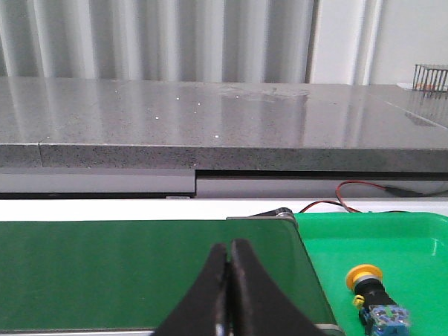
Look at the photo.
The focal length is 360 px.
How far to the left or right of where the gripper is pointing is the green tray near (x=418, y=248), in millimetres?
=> 243 right
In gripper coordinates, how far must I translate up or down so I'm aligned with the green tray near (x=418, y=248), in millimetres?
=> 191 down
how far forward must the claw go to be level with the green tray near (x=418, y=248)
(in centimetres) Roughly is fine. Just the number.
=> 31
